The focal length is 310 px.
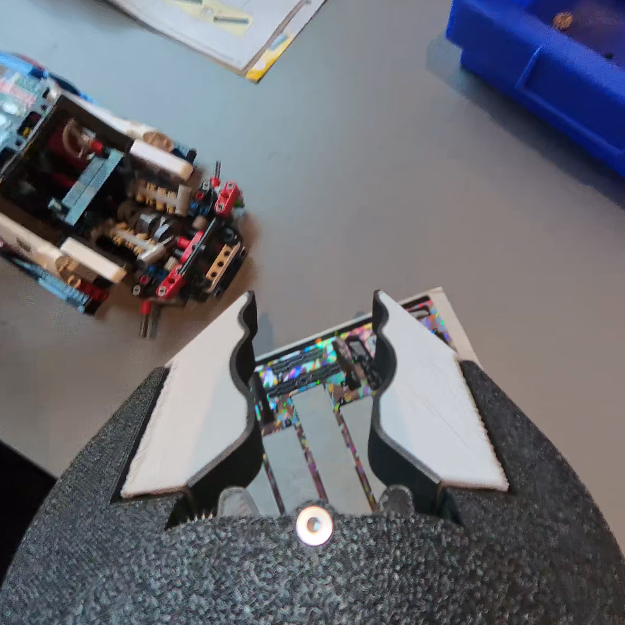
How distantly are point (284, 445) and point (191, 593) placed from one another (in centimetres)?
14.9

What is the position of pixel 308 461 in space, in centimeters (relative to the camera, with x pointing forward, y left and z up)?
(18.2, 0.2, -8.9)

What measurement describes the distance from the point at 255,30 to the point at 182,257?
0.706ft

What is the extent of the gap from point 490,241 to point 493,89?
0.398ft

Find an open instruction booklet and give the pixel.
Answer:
[206, 2]

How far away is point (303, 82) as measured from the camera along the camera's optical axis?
0.834 feet

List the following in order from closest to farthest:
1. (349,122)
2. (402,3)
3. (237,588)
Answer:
(237,588), (349,122), (402,3)

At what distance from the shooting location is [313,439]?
18.5cm

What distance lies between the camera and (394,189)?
22.3cm

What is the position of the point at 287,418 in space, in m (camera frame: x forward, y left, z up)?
(0.189, 0.015, -0.066)

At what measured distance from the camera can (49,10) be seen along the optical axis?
0.986ft

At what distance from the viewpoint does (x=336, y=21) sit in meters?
0.267

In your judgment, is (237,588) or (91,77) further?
(91,77)

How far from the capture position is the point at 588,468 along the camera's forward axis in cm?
16.6

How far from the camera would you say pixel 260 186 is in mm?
234

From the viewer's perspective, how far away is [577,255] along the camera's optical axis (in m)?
0.198

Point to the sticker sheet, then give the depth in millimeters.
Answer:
(307, 388), 193 millimeters

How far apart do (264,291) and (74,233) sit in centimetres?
11.3

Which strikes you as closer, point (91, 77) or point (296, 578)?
point (296, 578)
